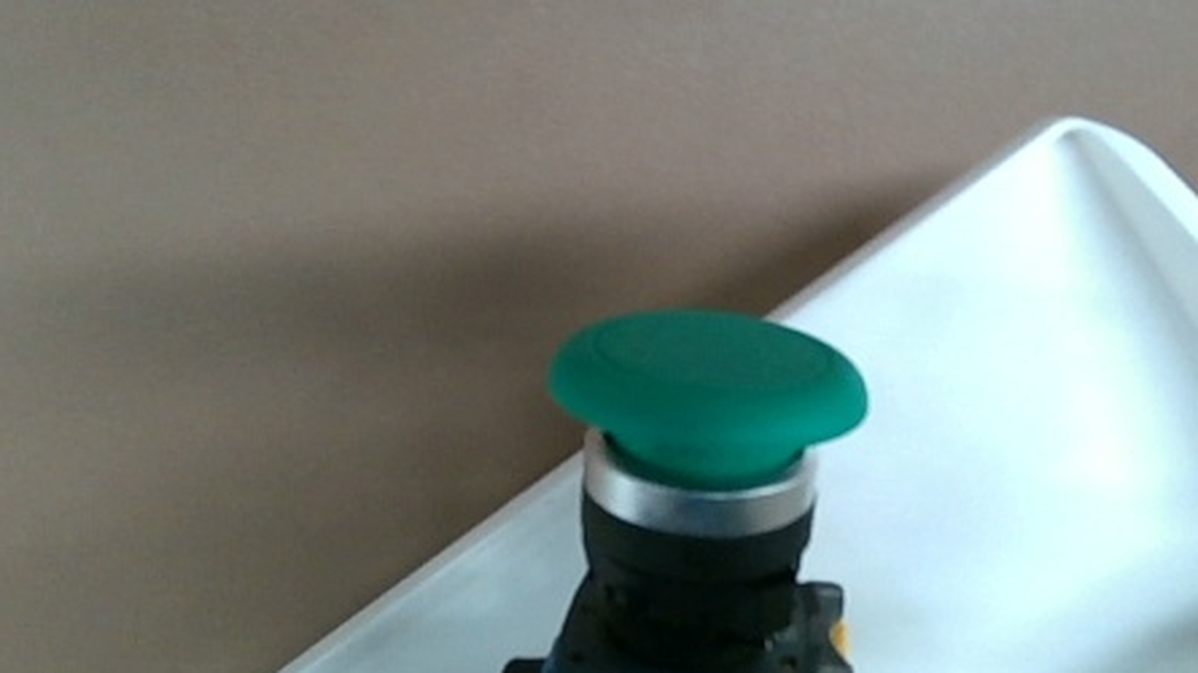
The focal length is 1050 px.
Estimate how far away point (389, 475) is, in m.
0.29
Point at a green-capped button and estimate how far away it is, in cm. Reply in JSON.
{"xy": [712, 397], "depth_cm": 11.9}
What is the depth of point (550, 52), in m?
0.26
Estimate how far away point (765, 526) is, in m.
0.12
